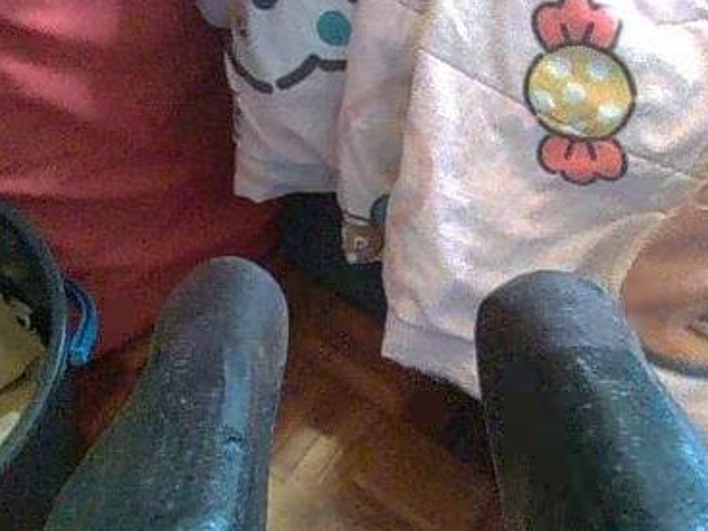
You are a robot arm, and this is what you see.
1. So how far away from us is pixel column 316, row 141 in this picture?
approx. 637 mm
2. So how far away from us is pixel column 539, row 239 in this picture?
approx. 559 mm
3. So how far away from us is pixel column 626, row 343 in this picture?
approx. 83 mm
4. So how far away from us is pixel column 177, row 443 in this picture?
approx. 63 mm
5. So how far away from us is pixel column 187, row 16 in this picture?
approx. 649 mm
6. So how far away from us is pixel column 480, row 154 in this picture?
approx. 558 mm
